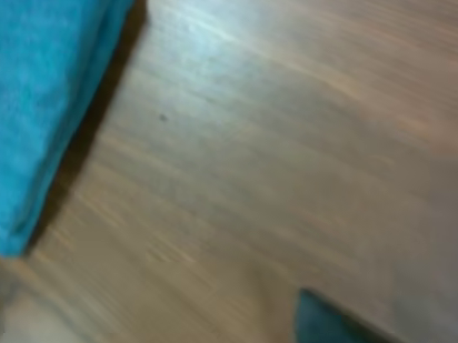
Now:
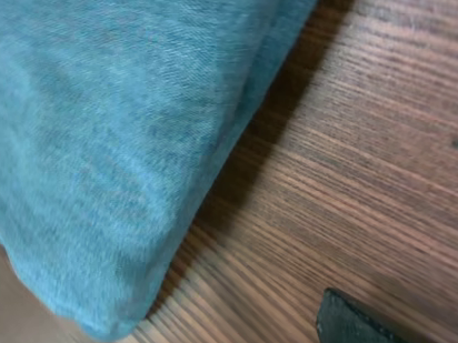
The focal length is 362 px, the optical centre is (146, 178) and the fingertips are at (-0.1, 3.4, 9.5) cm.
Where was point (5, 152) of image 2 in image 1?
out of view
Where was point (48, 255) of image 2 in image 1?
out of view
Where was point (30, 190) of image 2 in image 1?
out of view
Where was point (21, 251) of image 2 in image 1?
out of view
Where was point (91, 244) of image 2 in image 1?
[0, 171]
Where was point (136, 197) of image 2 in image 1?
[28, 140]
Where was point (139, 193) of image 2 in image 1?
[30, 138]
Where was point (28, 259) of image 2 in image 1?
out of view
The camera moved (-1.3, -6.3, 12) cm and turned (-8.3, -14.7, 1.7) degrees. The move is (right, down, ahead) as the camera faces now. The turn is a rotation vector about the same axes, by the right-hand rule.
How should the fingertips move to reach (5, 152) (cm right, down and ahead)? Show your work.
Same point in image 1: out of view, so can't triangulate
Estimated depth ≈ 15.8 cm
Right of the camera = (x - centre x) × depth / focal length = (5 - 146) × 15.8 / 362 = -6.2 cm
Down from the camera = (y - centre y) × depth / focal length = (152 - 178) × 15.8 / 362 = -1.1 cm
From the fingertips = (right, down, depth) - fingertips = (-6.2, -1.1, 15.8) - (-0.1, 3.4, 9.5) = (-6.1, -4.5, 6.3) cm
If I closed now, would that point be between the fingertips? no
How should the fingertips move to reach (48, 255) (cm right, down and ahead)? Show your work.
Same point in image 1: out of view, so can't triangulate
Estimated depth ≈ 15.1 cm
Right of the camera = (x - centre x) × depth / focal length = (48 - 146) × 15.1 / 362 = -4.1 cm
Down from the camera = (y - centre y) × depth / focal length = (255 - 178) × 15.1 / 362 = 3.2 cm
From the fingertips = (right, down, depth) - fingertips = (-4.1, 3.2, 15.1) - (-0.1, 3.4, 9.5) = (-4.0, -0.2, 5.6) cm
If I closed now, would that point be between the fingertips? no
